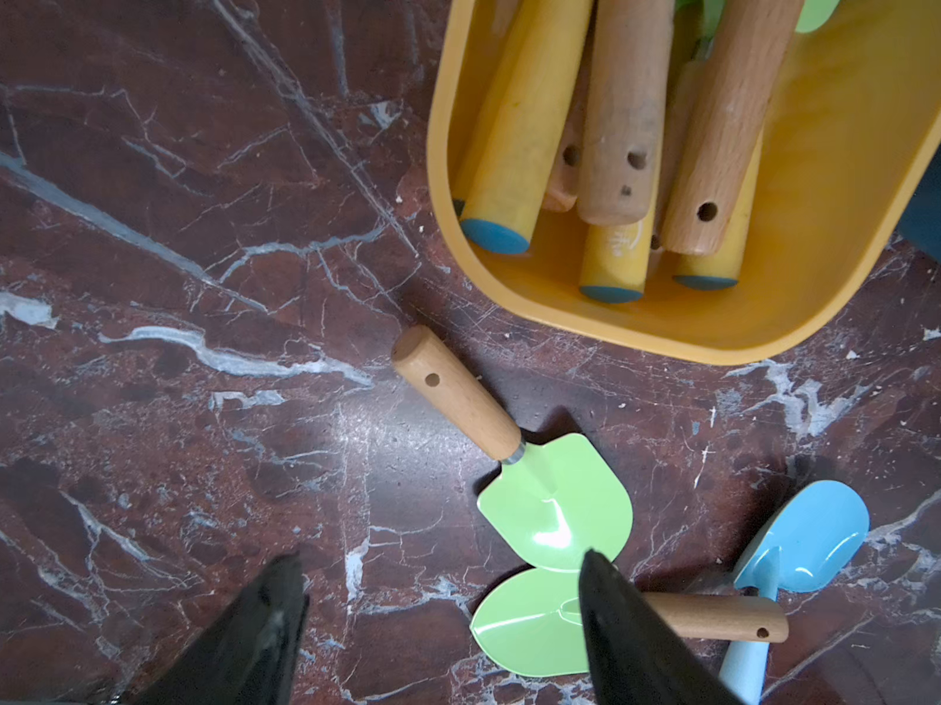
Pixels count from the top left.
Q: Is the wooden handle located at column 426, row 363 to the left or right of the yellow box located at column 873, row 81 in the image?
A: left
Q: Tell me if the wooden handle is up or down from the yellow box located at column 873, row 81 in this photo.
A: down
Q: Taking the shovel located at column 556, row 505 as reference, does the yellow box located at column 873, row 81 lie to the right or left of it in the picture?
A: right
Q: When the yellow box located at column 873, row 81 is the comparison point, does the shovel sit farther from the camera or closer to it?
A: farther
Q: In the displayed image, does the shovel lie down or up relative to the yellow box located at column 873, row 81?
A: down
